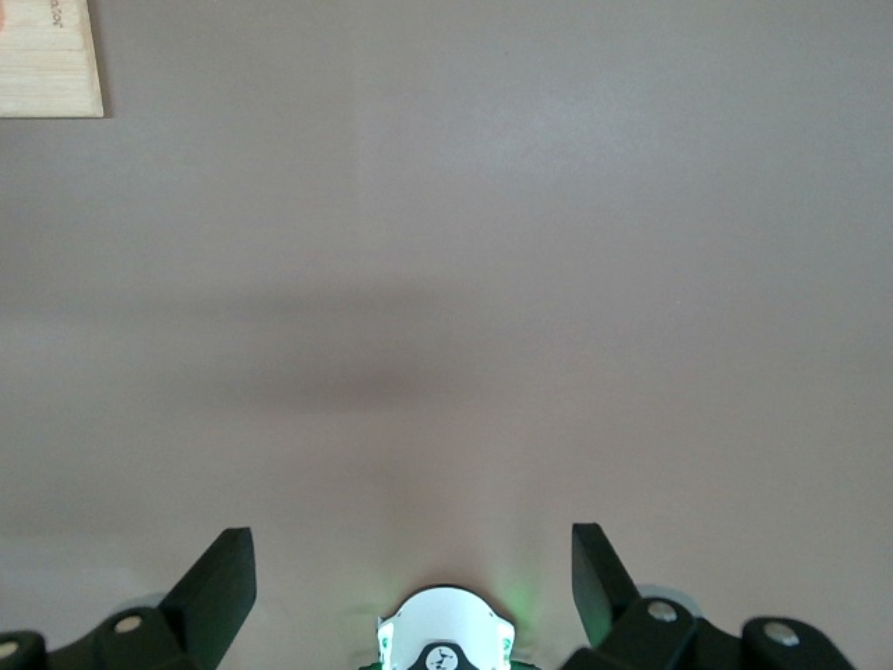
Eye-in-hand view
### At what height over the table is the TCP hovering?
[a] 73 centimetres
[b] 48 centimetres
[b] 48 centimetres

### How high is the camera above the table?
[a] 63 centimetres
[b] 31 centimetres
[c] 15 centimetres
[a] 63 centimetres

